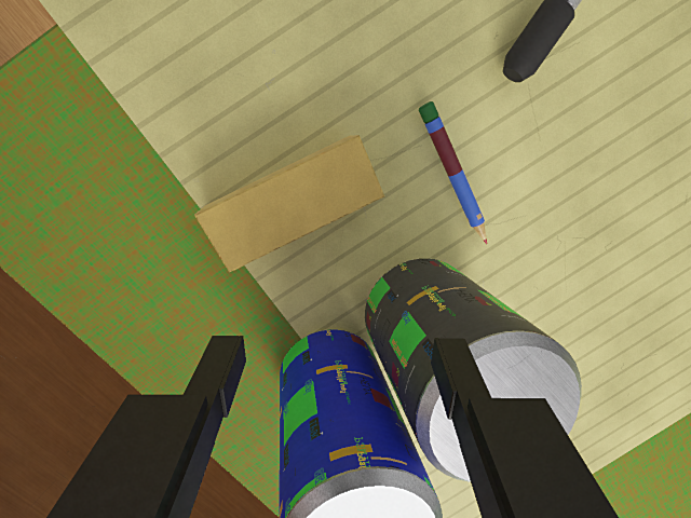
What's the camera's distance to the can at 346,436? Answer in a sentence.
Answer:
The can at 346,436 lies at roughly 16.0 centimeters from the camera.
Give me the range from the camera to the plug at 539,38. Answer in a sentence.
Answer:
The distance between the lens and the plug at 539,38 is 20.6 centimeters.
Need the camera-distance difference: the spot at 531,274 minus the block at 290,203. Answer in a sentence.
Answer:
The spot at 531,274 is more remote from the camera than the block at 290,203 by 7.2 centimeters.
